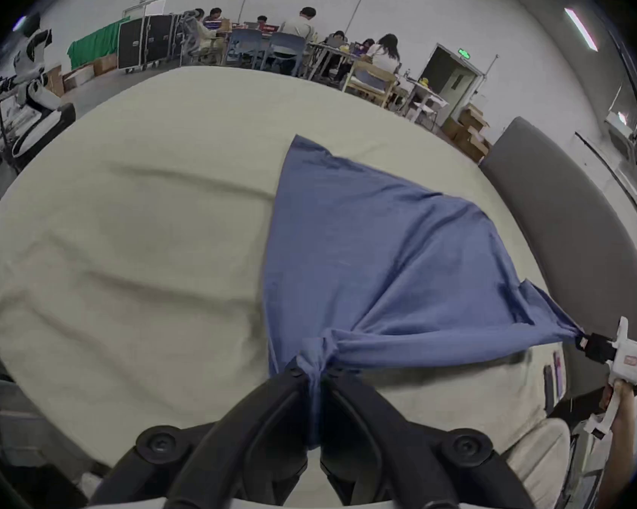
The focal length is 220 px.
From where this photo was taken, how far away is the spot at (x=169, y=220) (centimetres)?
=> 23.5 centimetres
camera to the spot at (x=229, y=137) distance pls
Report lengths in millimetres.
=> 379 millimetres
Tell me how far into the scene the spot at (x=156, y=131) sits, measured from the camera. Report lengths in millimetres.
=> 339 millimetres
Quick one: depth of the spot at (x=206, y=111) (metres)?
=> 0.434 metres
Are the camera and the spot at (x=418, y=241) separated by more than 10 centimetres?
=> yes
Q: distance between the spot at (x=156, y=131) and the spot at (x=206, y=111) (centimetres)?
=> 15.1 centimetres
